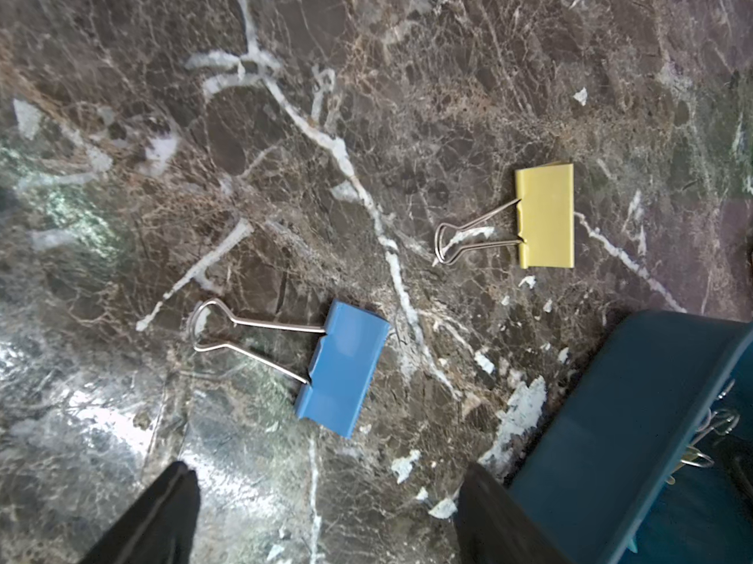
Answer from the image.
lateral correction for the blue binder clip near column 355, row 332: 13 millimetres right
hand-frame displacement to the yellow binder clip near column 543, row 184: 111 millimetres right, then 33 millimetres up, then 131 millimetres forward
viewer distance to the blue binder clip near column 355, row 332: 167 millimetres
